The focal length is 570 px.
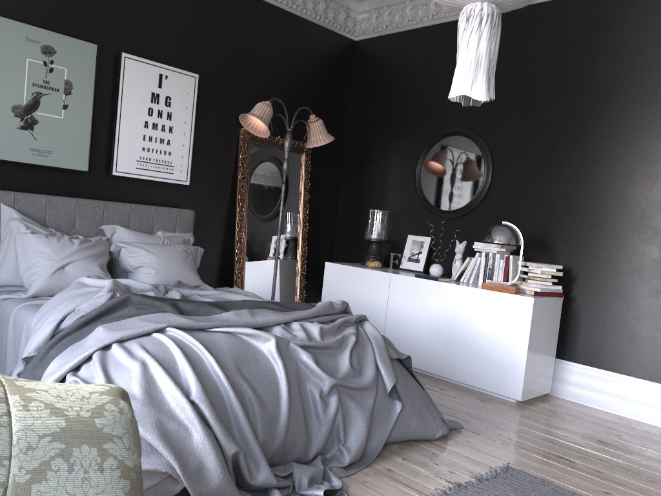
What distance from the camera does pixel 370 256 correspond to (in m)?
6.29

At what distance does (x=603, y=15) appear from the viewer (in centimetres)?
487

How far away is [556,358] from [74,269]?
13.3 ft

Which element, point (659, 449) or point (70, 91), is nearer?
point (659, 449)

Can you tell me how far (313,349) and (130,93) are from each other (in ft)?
10.2

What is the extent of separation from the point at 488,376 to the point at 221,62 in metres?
3.88

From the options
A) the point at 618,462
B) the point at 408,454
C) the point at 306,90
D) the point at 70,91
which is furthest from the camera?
the point at 306,90

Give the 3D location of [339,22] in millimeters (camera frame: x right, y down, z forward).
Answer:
(101, -2732, 6613)

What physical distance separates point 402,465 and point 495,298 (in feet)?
6.65

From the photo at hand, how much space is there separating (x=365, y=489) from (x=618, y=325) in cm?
293

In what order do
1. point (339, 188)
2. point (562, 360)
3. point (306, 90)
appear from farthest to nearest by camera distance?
point (339, 188) → point (306, 90) → point (562, 360)

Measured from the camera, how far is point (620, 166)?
474cm

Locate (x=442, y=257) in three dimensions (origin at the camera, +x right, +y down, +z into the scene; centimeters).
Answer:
(116, -2, 595)

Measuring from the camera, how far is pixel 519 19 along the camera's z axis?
5409 mm

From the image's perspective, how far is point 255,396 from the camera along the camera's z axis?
2798 mm

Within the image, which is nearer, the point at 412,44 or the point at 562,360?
the point at 562,360

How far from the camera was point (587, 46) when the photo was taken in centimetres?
496

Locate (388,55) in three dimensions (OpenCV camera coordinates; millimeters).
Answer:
(661, -2327, 6544)

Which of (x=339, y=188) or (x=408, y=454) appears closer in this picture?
(x=408, y=454)

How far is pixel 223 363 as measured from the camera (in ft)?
9.20

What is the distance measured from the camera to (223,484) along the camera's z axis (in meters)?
2.43

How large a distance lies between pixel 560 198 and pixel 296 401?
3313 millimetres

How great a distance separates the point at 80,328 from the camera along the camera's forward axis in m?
2.96
